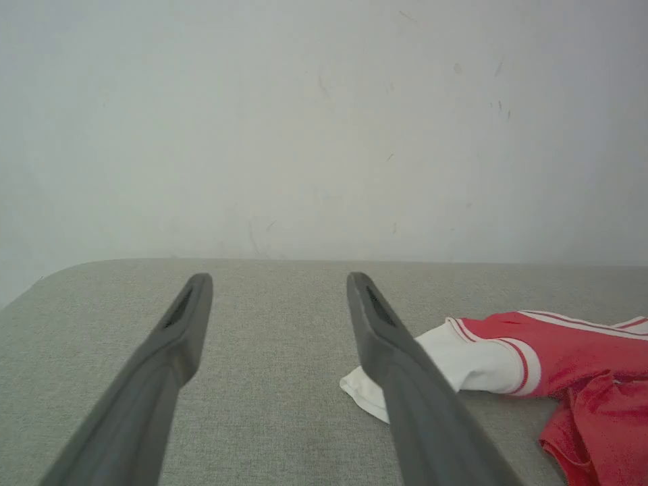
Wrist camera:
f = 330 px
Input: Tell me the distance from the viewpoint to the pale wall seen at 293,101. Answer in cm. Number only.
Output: 51.8
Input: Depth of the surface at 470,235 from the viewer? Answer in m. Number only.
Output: 0.650
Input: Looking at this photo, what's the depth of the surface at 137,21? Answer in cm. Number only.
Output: 44.8
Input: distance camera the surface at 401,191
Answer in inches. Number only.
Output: 23.6
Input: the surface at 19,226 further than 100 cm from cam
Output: no
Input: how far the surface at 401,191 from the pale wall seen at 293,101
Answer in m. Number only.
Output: 0.240
